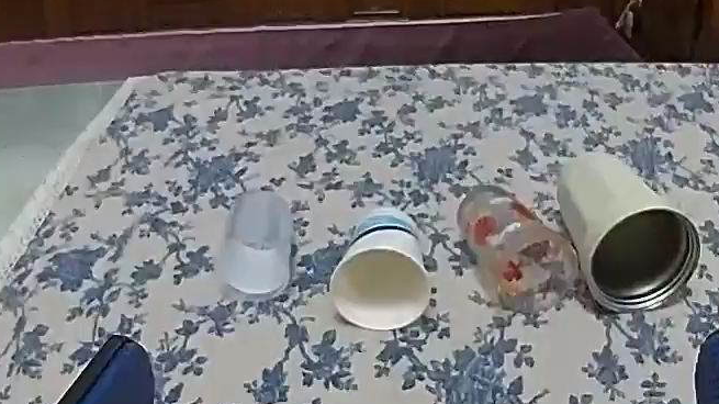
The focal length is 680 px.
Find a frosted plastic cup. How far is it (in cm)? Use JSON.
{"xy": [260, 225], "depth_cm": 51.9}
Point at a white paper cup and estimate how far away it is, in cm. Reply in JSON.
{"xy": [382, 280], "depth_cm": 47.5}
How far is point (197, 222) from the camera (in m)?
0.61
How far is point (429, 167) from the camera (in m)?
0.70
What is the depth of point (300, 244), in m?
0.58
